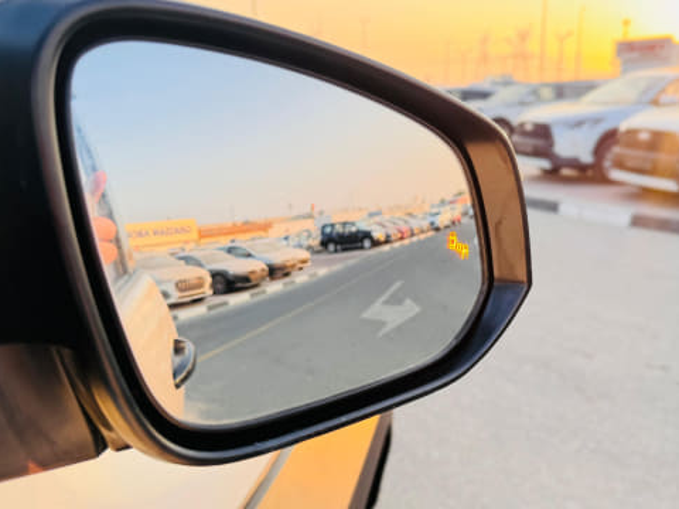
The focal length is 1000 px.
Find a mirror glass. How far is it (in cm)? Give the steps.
Location: (268, 228)
Endpoints: (70, 101), (446, 347)
Span in pixels = √((446 - 70)² + (347 - 101)²) = 449 px
Actual span ≈ 18.0 cm
Distance from the camera = focal length × actual span / span in pixels = 1000 × 18.0 / 449 = 40.1 cm
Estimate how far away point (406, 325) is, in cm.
50.9
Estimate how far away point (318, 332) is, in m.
0.454
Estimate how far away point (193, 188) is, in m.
0.375
